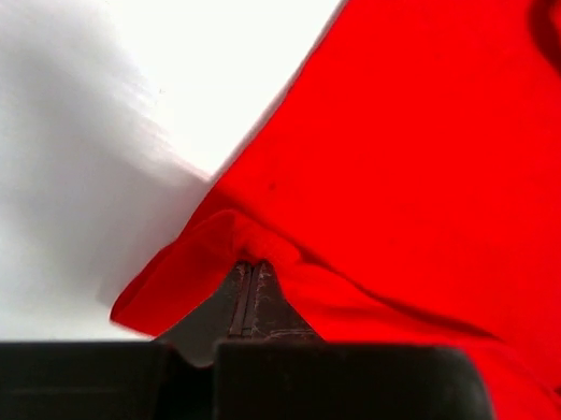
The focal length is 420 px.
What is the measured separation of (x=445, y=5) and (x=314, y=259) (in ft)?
0.43

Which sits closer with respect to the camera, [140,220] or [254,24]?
[254,24]

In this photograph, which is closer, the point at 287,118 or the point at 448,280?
the point at 287,118

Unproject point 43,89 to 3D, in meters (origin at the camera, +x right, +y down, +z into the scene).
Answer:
(-0.084, -0.042, 0.147)

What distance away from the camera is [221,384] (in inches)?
1.52

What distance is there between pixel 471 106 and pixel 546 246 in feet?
0.41

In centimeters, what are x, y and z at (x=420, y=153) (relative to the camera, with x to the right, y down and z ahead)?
(6.9, -2.8, 21.1)

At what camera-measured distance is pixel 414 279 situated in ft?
0.82

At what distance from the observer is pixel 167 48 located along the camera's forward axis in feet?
0.50

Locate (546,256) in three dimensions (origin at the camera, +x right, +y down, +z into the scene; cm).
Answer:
(17.3, 3.0, 27.6)

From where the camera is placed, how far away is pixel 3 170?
154 millimetres

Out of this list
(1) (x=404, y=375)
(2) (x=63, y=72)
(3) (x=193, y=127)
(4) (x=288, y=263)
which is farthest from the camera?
(4) (x=288, y=263)

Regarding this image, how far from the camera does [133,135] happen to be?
6.43 inches

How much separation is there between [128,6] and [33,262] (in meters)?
0.11

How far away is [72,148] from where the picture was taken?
0.16 meters

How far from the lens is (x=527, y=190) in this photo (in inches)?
9.64

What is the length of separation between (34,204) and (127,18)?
8.0 centimetres

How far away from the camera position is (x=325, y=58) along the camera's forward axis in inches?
7.01

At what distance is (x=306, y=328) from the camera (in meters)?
0.09

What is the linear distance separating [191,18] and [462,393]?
6.00 inches

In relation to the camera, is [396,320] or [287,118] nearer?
[287,118]

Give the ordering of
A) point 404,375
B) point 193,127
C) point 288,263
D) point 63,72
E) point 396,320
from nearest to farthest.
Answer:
point 404,375 < point 63,72 < point 193,127 < point 288,263 < point 396,320

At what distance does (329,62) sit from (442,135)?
0.07m
